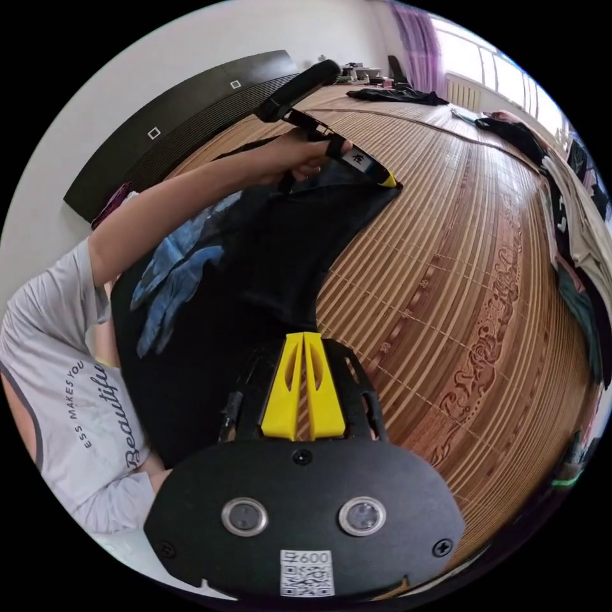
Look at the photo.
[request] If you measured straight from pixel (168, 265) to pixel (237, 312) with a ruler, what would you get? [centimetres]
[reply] 30.5 cm
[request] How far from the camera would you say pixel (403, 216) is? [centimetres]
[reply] 26.2 cm
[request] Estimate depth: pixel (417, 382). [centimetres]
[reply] 17.0 cm
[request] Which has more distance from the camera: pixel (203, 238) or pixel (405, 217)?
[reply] Pixel (203, 238)
